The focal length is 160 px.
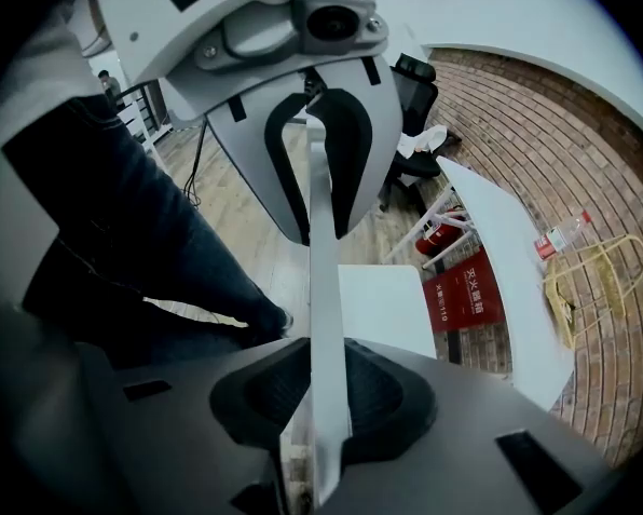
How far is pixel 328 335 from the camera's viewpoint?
0.078 meters

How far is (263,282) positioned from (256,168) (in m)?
0.886

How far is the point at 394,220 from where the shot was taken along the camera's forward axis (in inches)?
50.07

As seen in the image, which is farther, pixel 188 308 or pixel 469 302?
pixel 188 308

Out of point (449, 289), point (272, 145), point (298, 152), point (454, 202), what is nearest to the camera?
point (272, 145)

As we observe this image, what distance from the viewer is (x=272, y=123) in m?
0.069

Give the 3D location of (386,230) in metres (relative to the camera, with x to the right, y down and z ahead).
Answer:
(0.507, -0.212, 1.213)

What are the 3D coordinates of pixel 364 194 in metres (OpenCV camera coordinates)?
(0.028, -0.041, 0.101)

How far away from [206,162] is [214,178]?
1.135 ft

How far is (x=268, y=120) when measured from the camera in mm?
66

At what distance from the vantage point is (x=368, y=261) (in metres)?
1.064

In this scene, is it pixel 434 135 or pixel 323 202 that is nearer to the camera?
pixel 323 202

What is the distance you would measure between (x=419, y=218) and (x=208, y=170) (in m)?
2.000

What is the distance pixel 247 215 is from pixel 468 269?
1.376 m

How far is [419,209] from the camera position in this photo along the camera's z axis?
1.354 meters

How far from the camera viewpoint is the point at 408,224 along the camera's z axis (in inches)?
50.38

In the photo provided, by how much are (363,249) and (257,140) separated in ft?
3.539

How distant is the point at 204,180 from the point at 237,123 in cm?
163.8

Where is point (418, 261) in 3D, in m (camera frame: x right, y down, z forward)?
(0.713, 0.029, 1.101)

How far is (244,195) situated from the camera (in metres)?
1.173

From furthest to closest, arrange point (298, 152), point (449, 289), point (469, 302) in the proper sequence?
point (298, 152), point (449, 289), point (469, 302)

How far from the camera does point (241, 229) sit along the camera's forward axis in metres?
1.031
